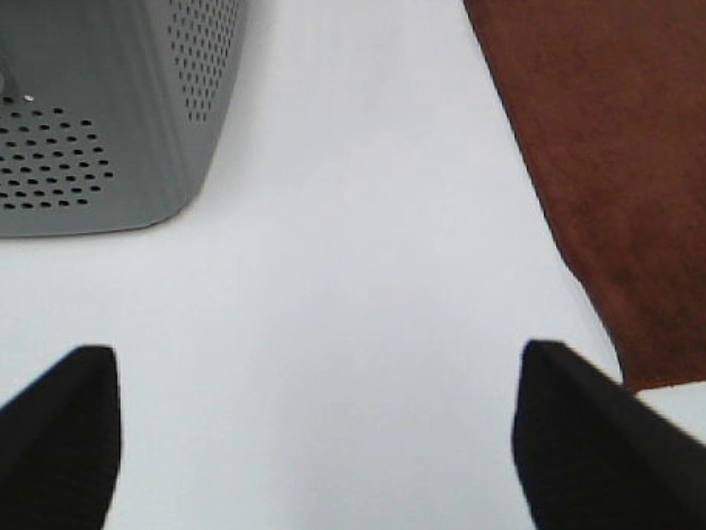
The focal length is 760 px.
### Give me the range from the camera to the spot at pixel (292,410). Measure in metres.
0.390 m

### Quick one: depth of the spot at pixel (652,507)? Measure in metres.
0.083 m

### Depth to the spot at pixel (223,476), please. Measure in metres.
0.372 m

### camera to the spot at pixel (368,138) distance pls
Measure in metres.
0.498 m

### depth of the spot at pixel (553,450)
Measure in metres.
0.109 m

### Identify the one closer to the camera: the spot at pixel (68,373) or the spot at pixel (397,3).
the spot at pixel (68,373)

